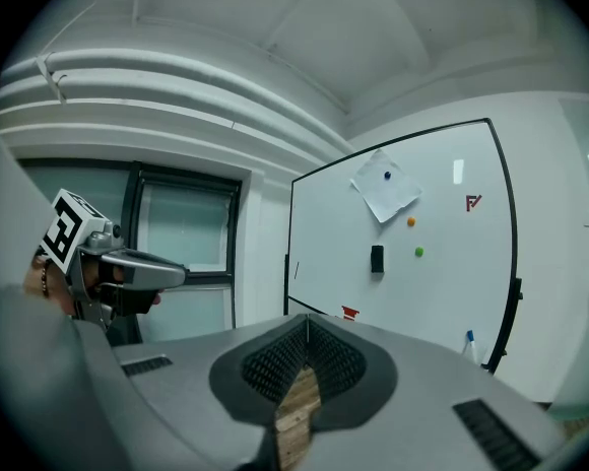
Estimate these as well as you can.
Judging by depth only, is the eraser @ (377,259) nearer to the viewer than the point at (204,136)? (yes/no) -> yes
Give me the depth of the point at (183,252). (in centimetres) No need to be exact. Number only. -> 113
Estimate depth: the point at (197,254). (in centimetres) No need to be exact. Number only. -> 121
Estimate the camera's range to the point at (174,151). (in centimetres) No need to be exact. Number only. -> 85
Give the depth of the point at (303,103) relative to the camera. (in centimetres) No need to be exact. Number only. -> 146
what depth is the point at (188,161) at
(in centimetres) No need to be exact. Number only. -> 99
